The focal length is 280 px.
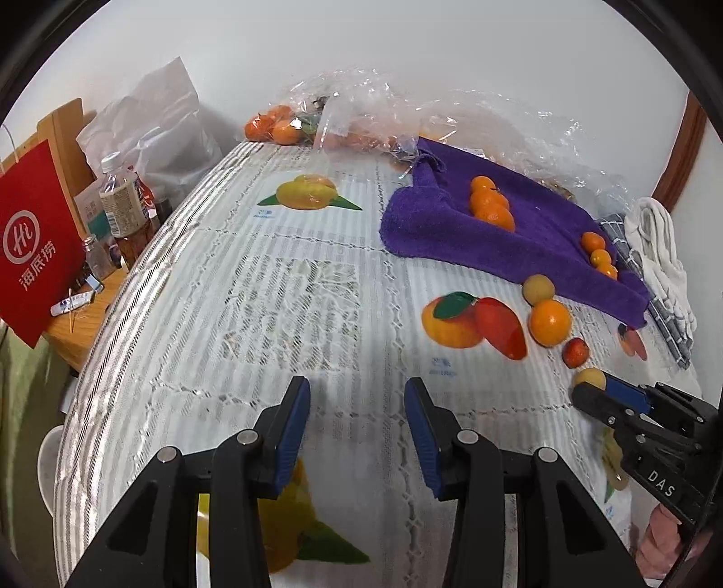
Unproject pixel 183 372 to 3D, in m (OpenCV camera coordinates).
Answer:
(-0.086, 0.029, 0.116)

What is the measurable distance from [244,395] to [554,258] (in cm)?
24.6

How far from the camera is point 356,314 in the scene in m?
0.16

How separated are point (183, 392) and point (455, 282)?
185 millimetres

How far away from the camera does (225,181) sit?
23.0 cm

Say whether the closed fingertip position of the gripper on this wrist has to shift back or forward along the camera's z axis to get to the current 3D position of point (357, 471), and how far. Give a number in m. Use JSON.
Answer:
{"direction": "back", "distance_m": 0.025}

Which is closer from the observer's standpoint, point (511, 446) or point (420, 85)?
point (511, 446)

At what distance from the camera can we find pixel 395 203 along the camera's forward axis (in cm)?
18.7

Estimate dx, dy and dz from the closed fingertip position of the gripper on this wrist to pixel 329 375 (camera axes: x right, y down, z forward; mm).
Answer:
(-13, -5, 2)

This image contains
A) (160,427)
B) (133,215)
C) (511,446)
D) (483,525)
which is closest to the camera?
(483,525)

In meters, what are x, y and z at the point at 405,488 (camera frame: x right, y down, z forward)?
(0.021, 0.076, 0.103)

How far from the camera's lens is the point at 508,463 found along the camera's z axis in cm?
6.7

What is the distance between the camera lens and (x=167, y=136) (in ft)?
0.86

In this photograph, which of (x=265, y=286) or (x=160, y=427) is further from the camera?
(x=265, y=286)

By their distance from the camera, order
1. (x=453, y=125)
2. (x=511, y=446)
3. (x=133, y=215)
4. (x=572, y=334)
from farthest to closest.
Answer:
(x=453, y=125) > (x=133, y=215) > (x=572, y=334) > (x=511, y=446)

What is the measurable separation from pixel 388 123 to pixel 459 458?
14.03 inches

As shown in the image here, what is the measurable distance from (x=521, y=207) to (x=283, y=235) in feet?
1.05

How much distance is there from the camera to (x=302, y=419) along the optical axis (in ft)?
0.32

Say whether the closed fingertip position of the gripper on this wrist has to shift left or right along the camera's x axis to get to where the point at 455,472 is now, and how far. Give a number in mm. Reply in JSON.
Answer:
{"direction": "right", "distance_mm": 28}

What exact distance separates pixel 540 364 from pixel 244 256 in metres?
0.21

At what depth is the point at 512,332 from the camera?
0.568ft

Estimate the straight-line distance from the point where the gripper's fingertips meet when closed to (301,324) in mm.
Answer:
45

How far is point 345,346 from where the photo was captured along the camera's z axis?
0.14 m

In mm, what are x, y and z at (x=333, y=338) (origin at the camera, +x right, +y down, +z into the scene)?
(-13, 13, 146)

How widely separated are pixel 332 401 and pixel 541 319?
0.485ft

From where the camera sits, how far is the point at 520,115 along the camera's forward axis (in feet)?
1.02

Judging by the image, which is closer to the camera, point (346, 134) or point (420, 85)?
point (346, 134)
